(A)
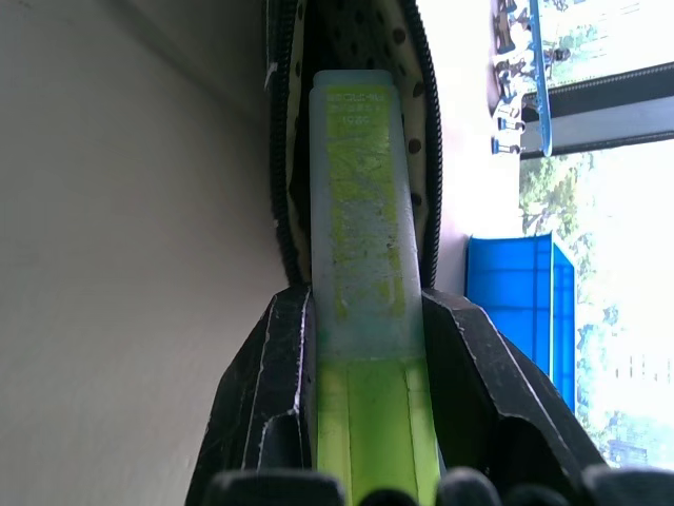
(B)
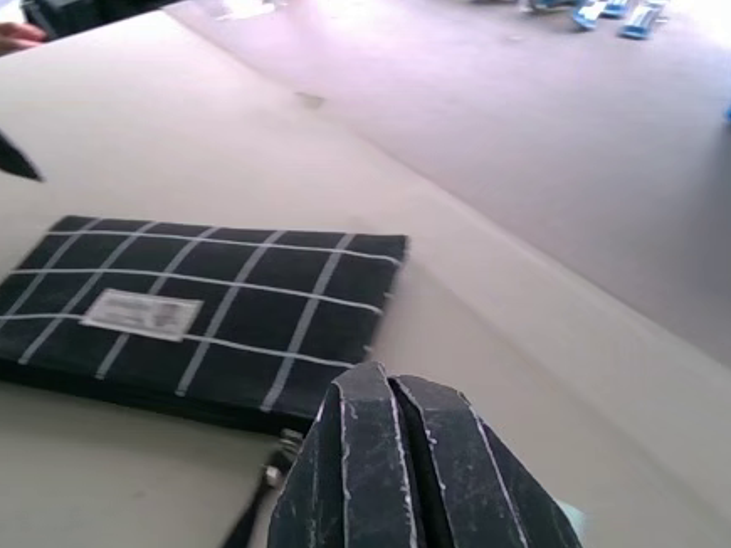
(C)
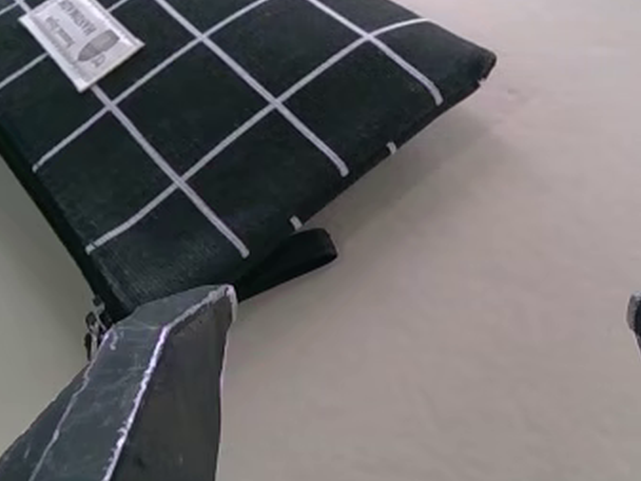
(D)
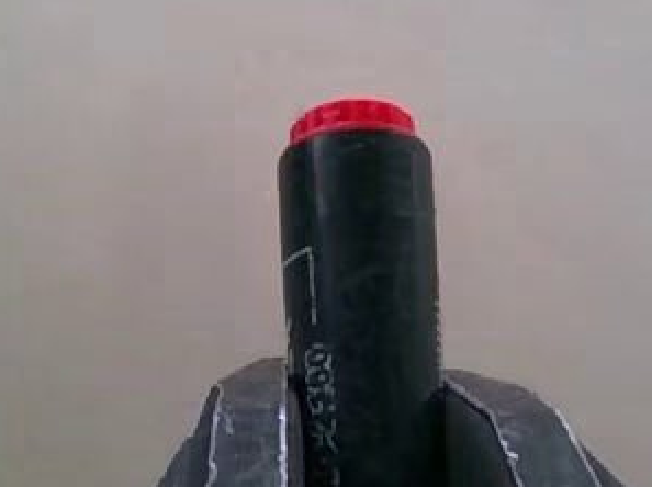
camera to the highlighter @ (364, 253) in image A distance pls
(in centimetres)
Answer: 9 cm
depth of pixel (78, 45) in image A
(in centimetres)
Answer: 12 cm
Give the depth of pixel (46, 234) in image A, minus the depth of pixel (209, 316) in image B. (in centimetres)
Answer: -18 cm
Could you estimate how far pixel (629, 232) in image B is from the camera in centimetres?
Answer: 34 cm
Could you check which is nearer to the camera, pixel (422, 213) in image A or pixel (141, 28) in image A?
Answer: pixel (422, 213) in image A
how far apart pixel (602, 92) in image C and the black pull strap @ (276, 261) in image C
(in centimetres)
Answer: 10 cm
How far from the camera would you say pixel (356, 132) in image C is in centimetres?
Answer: 20 cm
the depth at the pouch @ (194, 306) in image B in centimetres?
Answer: 30 cm
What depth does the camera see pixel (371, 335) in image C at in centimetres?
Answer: 19 cm
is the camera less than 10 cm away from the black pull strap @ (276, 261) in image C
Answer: nope
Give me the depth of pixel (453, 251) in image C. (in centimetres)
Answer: 19 cm
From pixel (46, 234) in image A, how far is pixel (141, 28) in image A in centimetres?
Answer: 7 cm
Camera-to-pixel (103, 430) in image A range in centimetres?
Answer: 12 cm
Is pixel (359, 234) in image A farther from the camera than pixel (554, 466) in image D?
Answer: yep
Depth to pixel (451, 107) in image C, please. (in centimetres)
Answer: 21 cm
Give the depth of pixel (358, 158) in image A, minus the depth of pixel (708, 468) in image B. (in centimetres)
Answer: -13 cm
